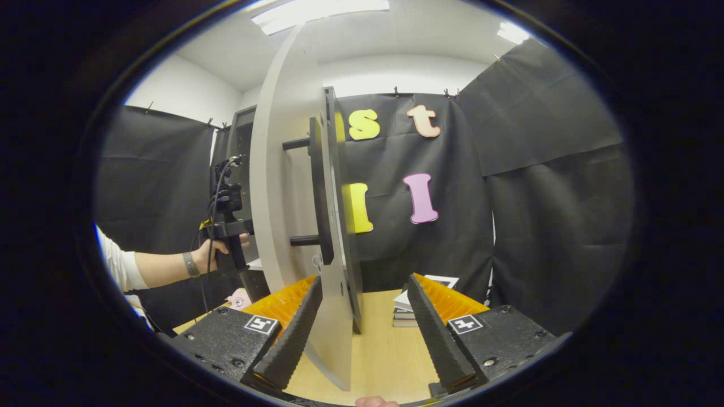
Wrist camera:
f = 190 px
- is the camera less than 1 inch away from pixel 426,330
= no
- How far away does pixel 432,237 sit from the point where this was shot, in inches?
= 41
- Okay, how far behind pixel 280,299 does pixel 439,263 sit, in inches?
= 36
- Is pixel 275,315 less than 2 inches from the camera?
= no
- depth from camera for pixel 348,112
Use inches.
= 43
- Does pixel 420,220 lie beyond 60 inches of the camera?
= no
